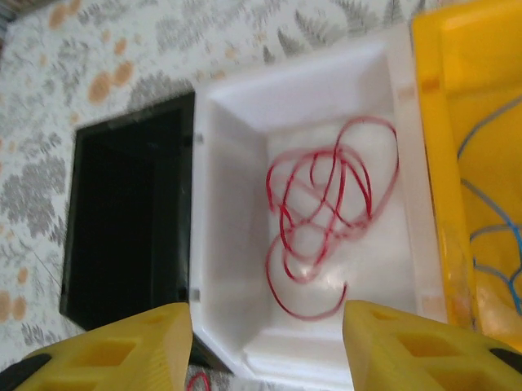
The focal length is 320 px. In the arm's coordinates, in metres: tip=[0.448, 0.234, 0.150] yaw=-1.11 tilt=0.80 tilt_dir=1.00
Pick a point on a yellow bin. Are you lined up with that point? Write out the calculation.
Yellow bin: pixel (468, 44)
Where the gripper would land if lowered vertically: (360, 288)
Offset right in the picture ≈ 0.071 m
Offset up in the picture ≈ 0.111 m
Picture right, in the arm's axes = (cos(yaw), sin(yaw)) = (cos(-1.11), sin(-1.11)) = (0.445, -0.896)
Picture up, in the arm's axes = (-sin(yaw), cos(yaw)) = (0.896, 0.445)
Move = offset right * picture right + offset up * picture up = 0.071 * (0.445, -0.896) + 0.111 * (0.896, 0.445) = (0.131, -0.014) m
Goal = tip + move = (0.448, 0.234) + (0.131, -0.014) = (0.579, 0.220) m
Distance to move = sqrt(0.131^2 + (-0.014)^2) = 0.132 m
Lined up (within 0.02 m)? 0.132 >= 0.02, so no
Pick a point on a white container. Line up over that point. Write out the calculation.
White container: pixel (256, 114)
Where the gripper would land if lowered vertically: (360, 288)
Offset right in the picture ≈ -0.048 m
Offset up in the picture ≈ 0.113 m
Picture right, in the arm's axes = (cos(yaw), sin(yaw)) = (cos(-1.11), sin(-1.11)) = (0.445, -0.896)
Picture up, in the arm's axes = (-sin(yaw), cos(yaw)) = (0.896, 0.445)
Move = offset right * picture right + offset up * picture up = -0.048 * (0.445, -0.896) + 0.113 * (0.896, 0.445) = (0.080, 0.093) m
Goal = tip + move = (0.448, 0.234) + (0.080, 0.093) = (0.528, 0.327) m
Distance to move = sqrt(0.080^2 + 0.093^2) = 0.123 m
Lined up before the move (within 0.02 m)? 0.123 >= 0.02, so no
